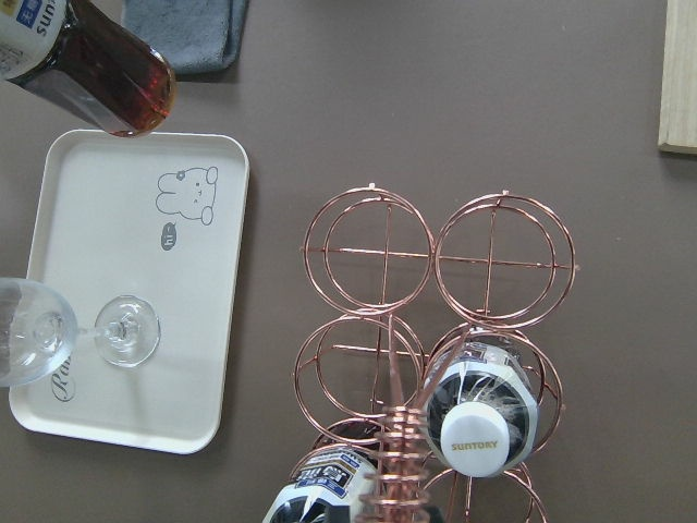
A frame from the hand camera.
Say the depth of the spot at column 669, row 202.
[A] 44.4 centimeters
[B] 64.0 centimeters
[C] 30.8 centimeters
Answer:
A
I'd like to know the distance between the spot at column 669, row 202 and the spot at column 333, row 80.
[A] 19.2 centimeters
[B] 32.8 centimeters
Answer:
B
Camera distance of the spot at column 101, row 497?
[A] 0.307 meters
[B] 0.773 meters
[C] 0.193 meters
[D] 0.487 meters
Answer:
D
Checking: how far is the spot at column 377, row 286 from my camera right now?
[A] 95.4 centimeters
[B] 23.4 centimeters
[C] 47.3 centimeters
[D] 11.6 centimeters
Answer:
C
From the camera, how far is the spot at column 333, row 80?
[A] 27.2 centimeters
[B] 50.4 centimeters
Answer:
B
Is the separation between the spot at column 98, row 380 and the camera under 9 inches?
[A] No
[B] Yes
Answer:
A
